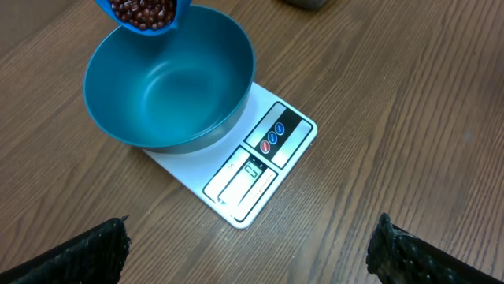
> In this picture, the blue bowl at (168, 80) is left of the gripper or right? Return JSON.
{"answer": "left"}
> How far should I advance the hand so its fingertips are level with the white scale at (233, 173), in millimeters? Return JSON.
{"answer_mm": 170}
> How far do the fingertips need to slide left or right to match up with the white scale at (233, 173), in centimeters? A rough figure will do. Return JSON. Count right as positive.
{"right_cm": -2}
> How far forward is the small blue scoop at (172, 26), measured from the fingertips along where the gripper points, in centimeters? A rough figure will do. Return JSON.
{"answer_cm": 20}
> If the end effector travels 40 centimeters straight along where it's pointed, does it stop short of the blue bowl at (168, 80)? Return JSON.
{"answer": false}
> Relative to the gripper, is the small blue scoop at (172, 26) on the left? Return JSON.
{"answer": true}
